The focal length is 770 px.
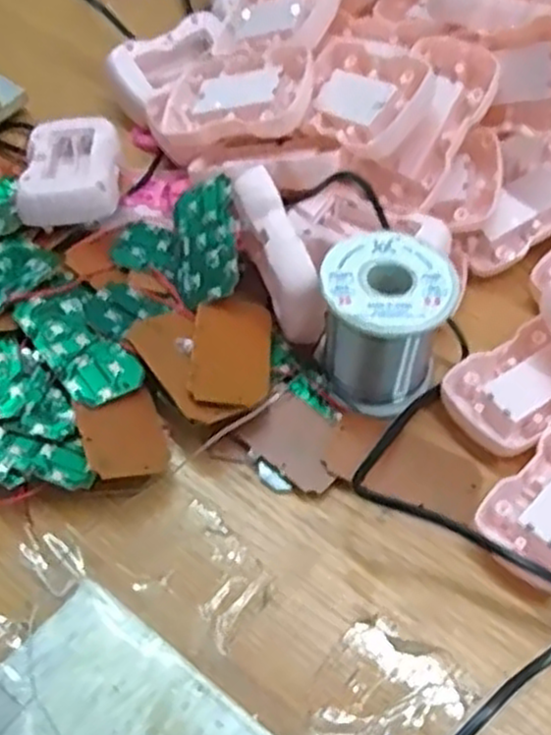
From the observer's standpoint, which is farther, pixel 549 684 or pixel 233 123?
pixel 233 123

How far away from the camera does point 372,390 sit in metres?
0.390

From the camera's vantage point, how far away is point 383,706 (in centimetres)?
29.4

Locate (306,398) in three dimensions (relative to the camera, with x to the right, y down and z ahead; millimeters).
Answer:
(16, 17, 387)

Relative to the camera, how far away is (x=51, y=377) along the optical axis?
374 mm

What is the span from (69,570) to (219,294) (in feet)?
0.522

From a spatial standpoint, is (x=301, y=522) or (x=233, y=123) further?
(x=233, y=123)

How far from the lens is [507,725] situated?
0.289 m

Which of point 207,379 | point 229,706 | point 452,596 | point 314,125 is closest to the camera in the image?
point 229,706

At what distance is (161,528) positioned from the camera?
347mm

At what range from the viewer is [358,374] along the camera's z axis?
0.387m

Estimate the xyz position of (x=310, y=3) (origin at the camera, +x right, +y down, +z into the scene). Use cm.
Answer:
(2.1, -20.3, 48.2)

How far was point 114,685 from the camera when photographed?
293 mm

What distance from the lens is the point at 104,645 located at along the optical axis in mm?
306

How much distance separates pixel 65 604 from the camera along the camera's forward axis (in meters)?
0.317

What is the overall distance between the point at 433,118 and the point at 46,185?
0.678 feet

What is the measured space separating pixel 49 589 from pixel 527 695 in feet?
0.679

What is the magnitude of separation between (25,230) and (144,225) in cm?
6.5

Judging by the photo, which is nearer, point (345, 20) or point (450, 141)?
point (450, 141)

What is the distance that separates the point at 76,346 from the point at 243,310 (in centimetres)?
8.5

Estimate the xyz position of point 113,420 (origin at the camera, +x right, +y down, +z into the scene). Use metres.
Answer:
(-0.075, 0.026, 0.362)

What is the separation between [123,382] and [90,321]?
0.130ft

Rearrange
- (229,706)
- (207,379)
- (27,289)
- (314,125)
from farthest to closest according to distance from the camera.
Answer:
(314,125) → (27,289) → (207,379) → (229,706)
